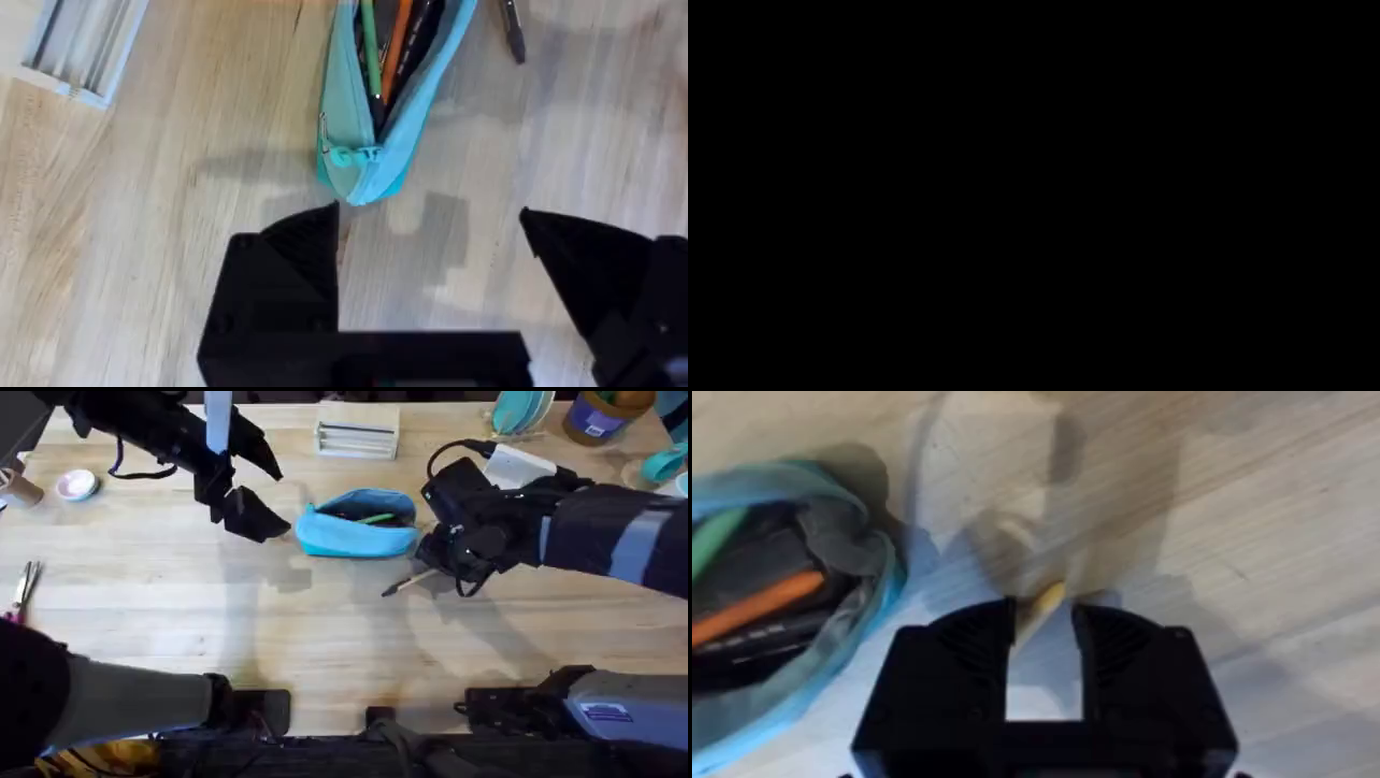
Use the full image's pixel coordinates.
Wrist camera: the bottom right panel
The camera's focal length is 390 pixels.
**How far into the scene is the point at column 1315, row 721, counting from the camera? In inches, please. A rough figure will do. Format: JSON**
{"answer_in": 9}

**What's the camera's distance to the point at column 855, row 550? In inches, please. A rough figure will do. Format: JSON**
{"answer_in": 6}

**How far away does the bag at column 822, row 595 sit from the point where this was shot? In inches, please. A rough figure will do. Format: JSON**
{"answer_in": 7}

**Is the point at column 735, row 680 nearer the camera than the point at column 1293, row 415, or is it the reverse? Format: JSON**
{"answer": "point at column 1293, row 415"}

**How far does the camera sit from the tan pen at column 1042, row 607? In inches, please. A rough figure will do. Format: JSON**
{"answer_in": 8}

